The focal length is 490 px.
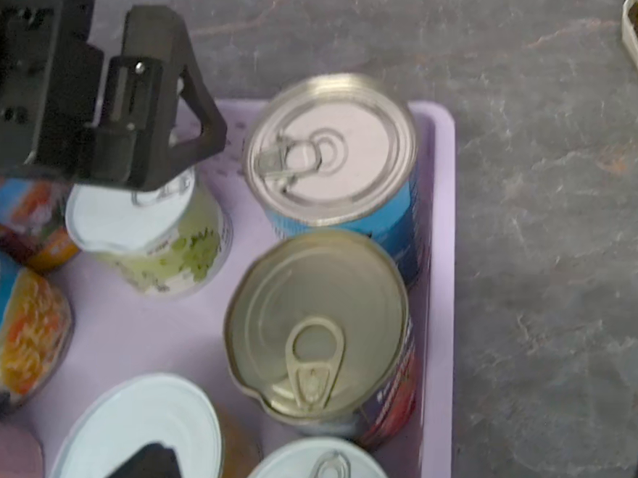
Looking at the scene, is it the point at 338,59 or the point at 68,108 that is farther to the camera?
the point at 338,59

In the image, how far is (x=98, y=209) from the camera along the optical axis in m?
0.290

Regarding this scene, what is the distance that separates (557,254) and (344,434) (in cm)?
18.1

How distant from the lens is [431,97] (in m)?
0.386

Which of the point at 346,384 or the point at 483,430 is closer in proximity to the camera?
the point at 346,384

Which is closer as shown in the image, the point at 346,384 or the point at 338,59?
the point at 346,384

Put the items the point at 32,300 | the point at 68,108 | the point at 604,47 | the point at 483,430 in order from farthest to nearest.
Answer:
the point at 604,47 → the point at 32,300 → the point at 483,430 → the point at 68,108

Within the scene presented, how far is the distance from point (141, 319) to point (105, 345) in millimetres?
24

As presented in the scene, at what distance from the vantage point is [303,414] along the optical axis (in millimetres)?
188

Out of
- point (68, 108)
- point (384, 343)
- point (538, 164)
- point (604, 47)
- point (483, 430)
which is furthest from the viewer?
point (604, 47)

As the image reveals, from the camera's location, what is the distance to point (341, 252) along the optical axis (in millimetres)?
214

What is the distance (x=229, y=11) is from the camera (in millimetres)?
485

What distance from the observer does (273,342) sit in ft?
0.667

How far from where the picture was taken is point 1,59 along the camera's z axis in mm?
168

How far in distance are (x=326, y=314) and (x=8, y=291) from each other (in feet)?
0.627

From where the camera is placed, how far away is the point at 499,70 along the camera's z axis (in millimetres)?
385

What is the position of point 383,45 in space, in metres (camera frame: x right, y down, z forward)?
(0.060, -0.163, 0.424)

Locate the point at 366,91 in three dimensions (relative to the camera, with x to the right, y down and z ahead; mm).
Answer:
(26, -71, 246)

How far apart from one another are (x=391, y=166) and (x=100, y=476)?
0.181 metres

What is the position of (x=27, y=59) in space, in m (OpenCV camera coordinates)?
(-0.088, -0.053, 0.166)

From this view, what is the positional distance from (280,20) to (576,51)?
0.272 m

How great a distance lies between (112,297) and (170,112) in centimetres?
20.3

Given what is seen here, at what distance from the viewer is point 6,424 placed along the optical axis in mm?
306
